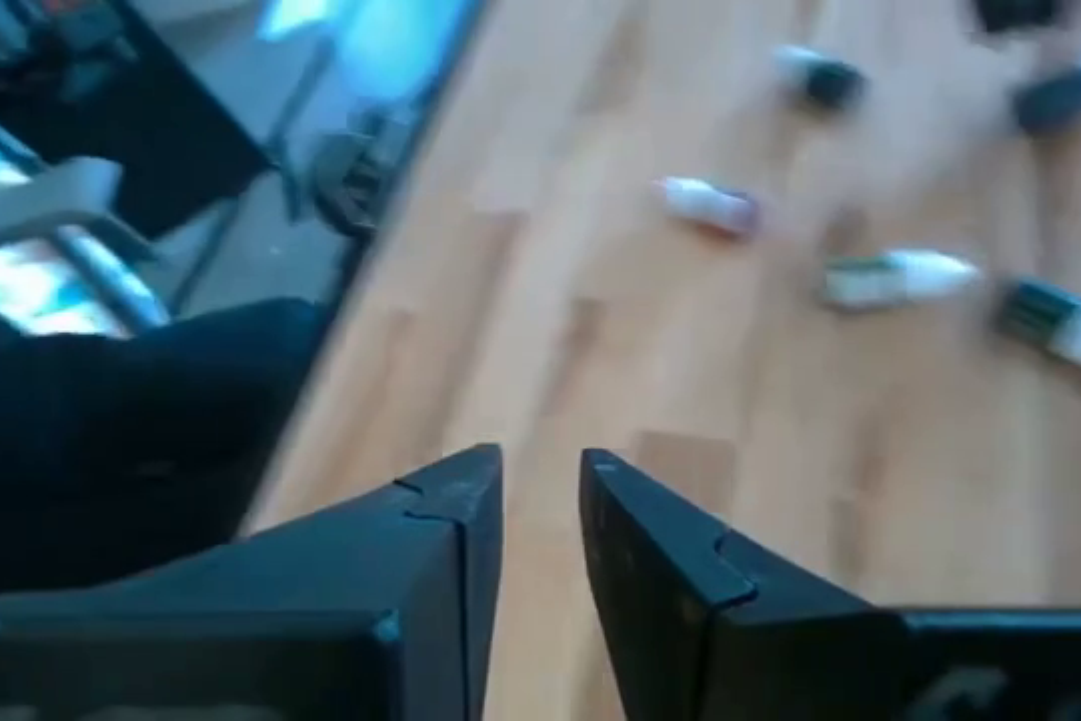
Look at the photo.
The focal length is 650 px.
A grasp on the small bottle located at column 895, row 279 requires a jaw opening of about 2.1cm.
The distance from the camera to the small bottle located at column 895, row 279 comes out to 24.0cm.
